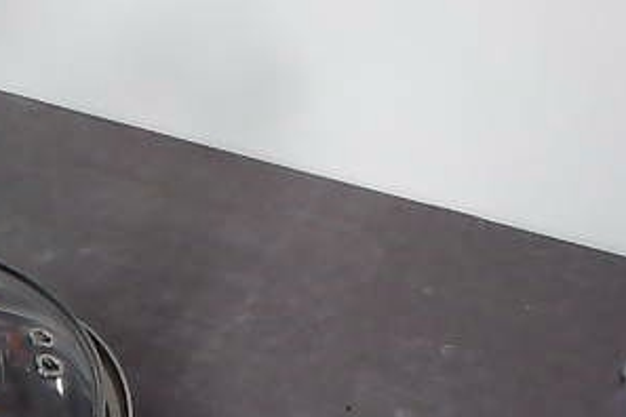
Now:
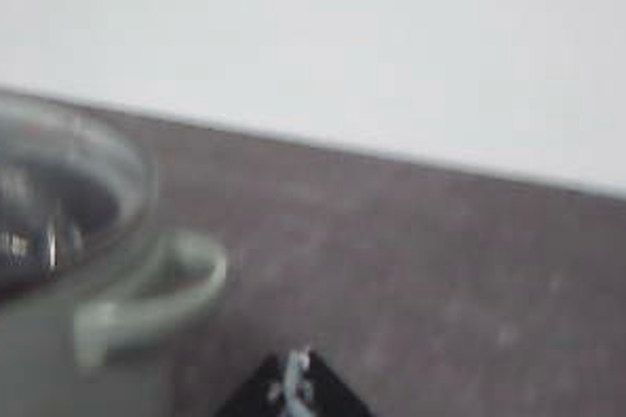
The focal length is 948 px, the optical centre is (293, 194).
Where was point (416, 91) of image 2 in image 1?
[340, 127]
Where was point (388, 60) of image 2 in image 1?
[316, 99]
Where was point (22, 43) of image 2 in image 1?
out of view
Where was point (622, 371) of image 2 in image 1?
out of view
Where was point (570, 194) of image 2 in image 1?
[467, 229]
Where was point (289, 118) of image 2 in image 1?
[225, 136]
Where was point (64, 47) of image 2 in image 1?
[10, 51]
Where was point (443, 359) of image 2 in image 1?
out of view
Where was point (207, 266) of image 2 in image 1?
out of view
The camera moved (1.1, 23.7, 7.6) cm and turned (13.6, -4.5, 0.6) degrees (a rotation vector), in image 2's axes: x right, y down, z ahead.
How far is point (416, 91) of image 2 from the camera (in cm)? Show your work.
In image 1: (340, 127)
Lens distortion: small
Corrected for the turn = (340, 127) rotated by (-13.6, 4.5, -0.6) degrees = (417, 353)
Disparity in y = 353 - 91 = 262 px
Pixels from centre = 353 - 194 = 159 px
Depth = (focal length × move down - pixels from centre × move ahead) / disparity = (948 × 23.7 - 159 × 7.6) / 262 = (22467.6 - 1208.4) / 262 = 21259.2 / 262 = 81.1 cm
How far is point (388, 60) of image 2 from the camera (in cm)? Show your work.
In image 1: (316, 99)
Lens distortion: small
Corrected for the turn = (316, 99) rotated by (-13.6, 4.5, -0.6) degrees = (392, 325)
Disparity in y = 325 - 60 = 265 px
Pixels from centre = 325 - 194 = 131 px
Depth = (focal length × move down - pixels from centre × move ahead) / disparity = (948 × 23.7 - 131 × 7.6) / 265 = (22467.6 - 995.6) / 265 = 21472 / 265 = 81.0 cm
